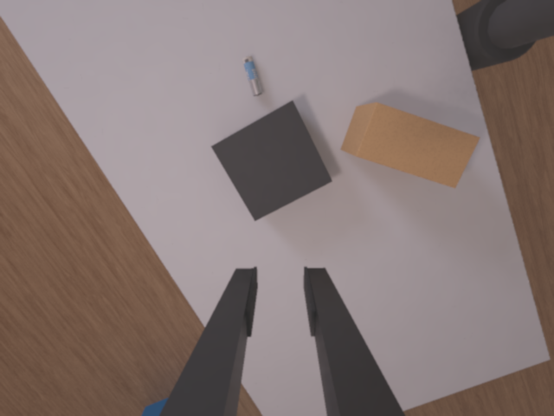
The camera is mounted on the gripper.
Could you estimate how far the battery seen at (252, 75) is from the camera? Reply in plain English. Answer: 40.4 cm from the camera.
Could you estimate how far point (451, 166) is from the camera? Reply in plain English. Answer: 35.9 cm from the camera.
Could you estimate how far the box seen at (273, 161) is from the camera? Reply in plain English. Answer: 40.1 cm from the camera.
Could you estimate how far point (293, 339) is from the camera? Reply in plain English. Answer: 54.4 cm from the camera.
